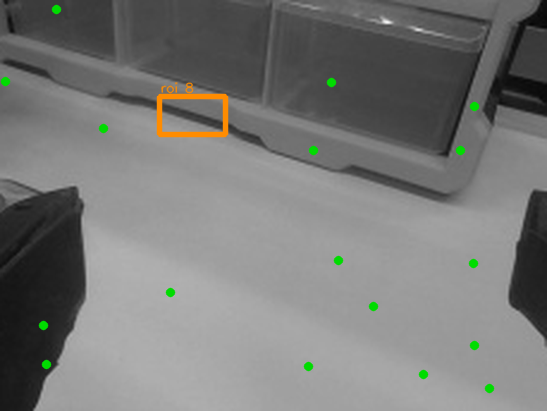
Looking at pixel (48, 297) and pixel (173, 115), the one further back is pixel (173, 115).
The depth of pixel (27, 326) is 7.3 cm.
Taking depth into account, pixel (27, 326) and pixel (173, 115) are 31.8 cm apart.
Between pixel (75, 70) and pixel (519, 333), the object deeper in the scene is pixel (75, 70).
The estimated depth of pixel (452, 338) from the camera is 23.6 cm.
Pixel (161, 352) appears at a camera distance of 21.2 cm.
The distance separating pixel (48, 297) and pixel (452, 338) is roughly 19.9 cm.
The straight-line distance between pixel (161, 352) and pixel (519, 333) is 16.0 cm.
